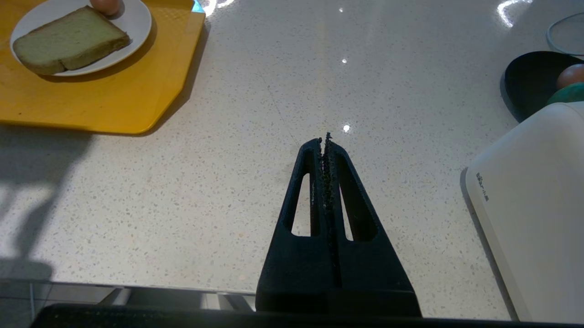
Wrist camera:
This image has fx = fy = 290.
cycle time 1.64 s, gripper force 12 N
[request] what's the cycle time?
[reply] 1.64 s
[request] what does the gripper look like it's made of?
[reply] It looks like black plastic.
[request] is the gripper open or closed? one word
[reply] Closed
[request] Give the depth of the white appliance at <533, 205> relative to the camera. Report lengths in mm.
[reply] Close to 264 mm.
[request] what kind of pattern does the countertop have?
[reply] small speckles on white
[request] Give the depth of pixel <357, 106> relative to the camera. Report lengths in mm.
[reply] Roughly 421 mm.
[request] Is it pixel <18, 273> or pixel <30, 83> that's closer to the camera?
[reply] Pixel <18, 273> is nearer the lens.
